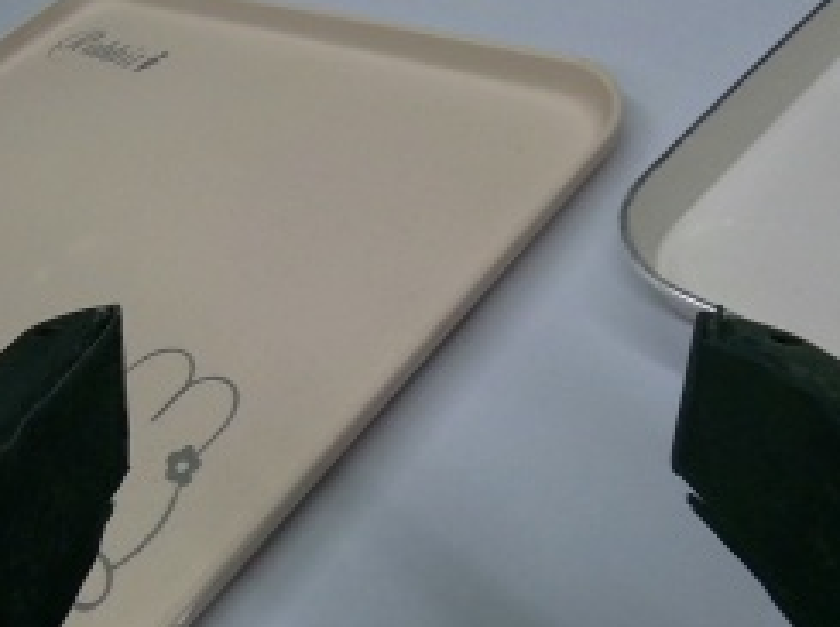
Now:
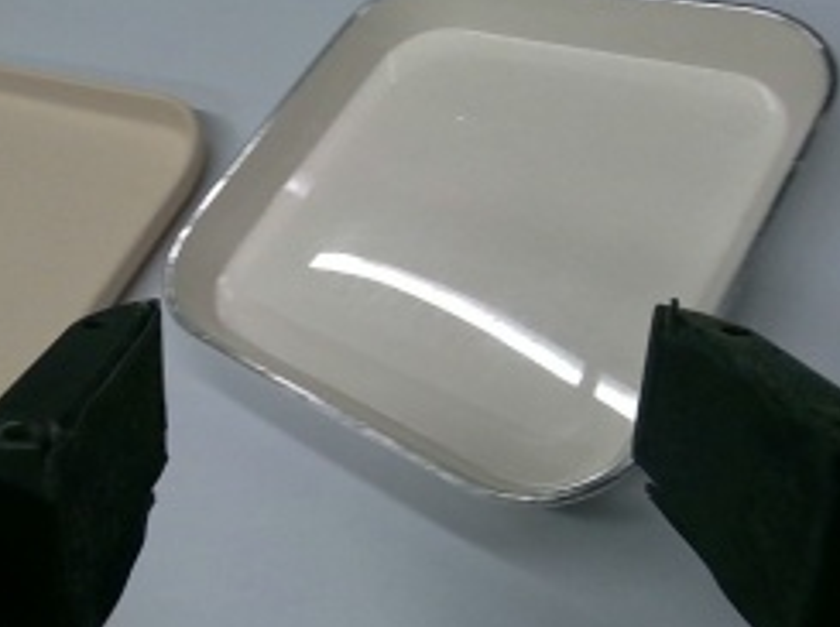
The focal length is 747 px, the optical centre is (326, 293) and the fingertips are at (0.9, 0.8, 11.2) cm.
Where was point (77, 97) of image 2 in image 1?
[446, 56]
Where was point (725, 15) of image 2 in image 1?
out of view
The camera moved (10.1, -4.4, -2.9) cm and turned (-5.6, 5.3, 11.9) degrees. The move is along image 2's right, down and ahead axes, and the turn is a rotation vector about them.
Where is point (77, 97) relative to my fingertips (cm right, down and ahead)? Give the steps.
Match in image 1: (446, 56)
Lens distortion: small
With the camera's turn undone = (446, 56) rotated by (5.6, -5.3, -11.9) degrees = (319, -38)
Parallax in x = 319 - 77 = 242 px
Pixels from centre = 319 - 326 = -7 px
Depth = (focal length * move right - pixels from centre * move ahead) / parallax = (747 * 10.1 - (-7) * (-2.9)) / 242 = (7544.7 - 20.3) / 242 = 7524.4 / 242 = 31.1 cm
Right of the camera = (x - centre x) * depth / focal length = (77 - 326) * 31.1 / 747 = -10.4 cm
Down from the camera = (y - centre y) * depth / focal length = (97 - 293) * 31.1 / 747 = -8.2 cm
From the fingertips = (right, down, depth) - fingertips = (-10.4, -8.2, 31.1) - (0.9, 0.8, 11.2) = (-11.3, -9.0, 19.9) cm
Would the fingertips close on that exact spot? no
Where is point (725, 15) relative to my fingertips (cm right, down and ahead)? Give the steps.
Match in image 1: out of view, so can't triangulate
Estimated depth ~ 20.4 cm
Right of the camera = (x - centre x) * depth / focal length = (725 - 326) * 20.4 / 747 = 10.9 cm
Down from the camera = (y - centre y) * depth / focal length = (15 - 293) * 20.4 / 747 = -7.6 cm
From the fingertips = (right, down, depth) - fingertips = (10.9, -7.6, 20.4) - (0.9, 0.8, 11.2) = (10.0, -8.4, 9.2) cm
Would the fingertips close on that exact spot? no
